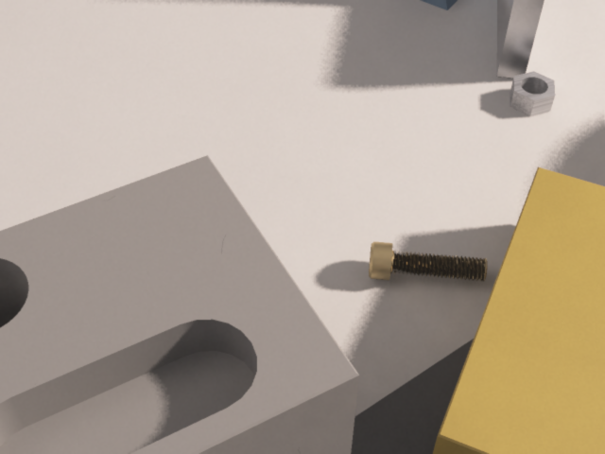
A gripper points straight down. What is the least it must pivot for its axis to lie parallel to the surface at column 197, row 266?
90°

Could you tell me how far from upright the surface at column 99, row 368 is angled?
0°

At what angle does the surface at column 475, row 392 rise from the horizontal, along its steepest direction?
0°

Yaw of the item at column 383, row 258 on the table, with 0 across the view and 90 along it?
6°

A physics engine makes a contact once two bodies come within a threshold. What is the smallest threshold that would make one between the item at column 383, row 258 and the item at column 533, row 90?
8.5 centimeters

